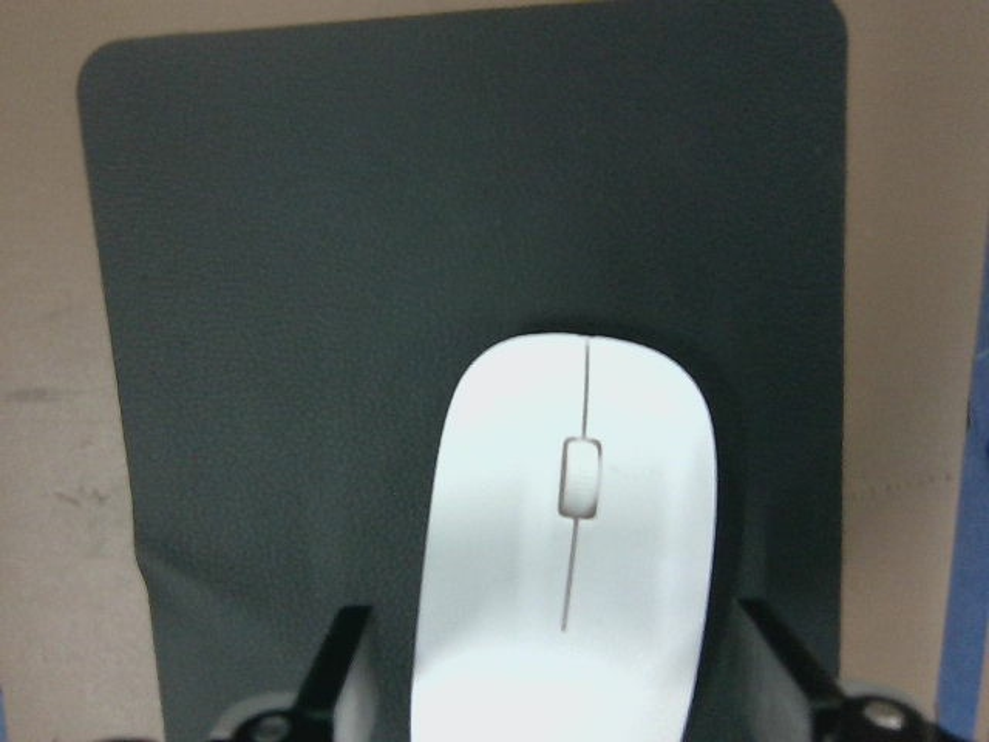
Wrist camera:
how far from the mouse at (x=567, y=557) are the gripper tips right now The fingertips are 2.4 cm from the mouse at (x=567, y=557).
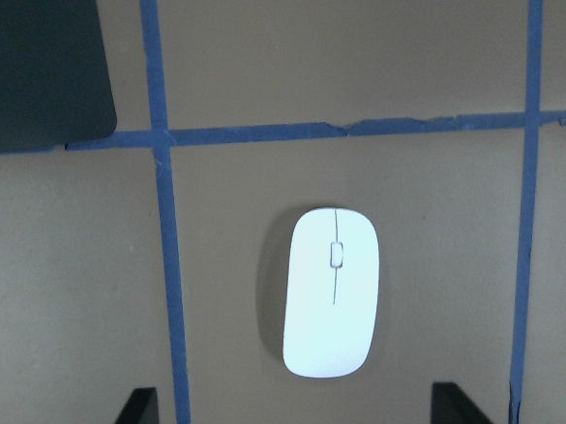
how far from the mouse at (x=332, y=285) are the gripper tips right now The fingertips are 12.6 cm from the mouse at (x=332, y=285).
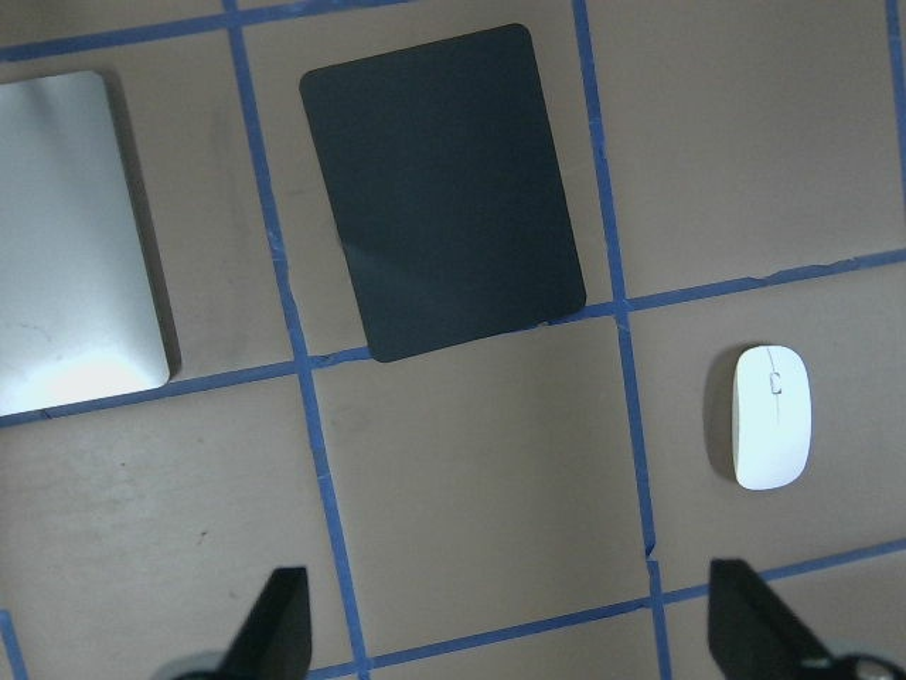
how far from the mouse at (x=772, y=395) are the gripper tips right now The fingertips are 40.2 cm from the mouse at (x=772, y=395).
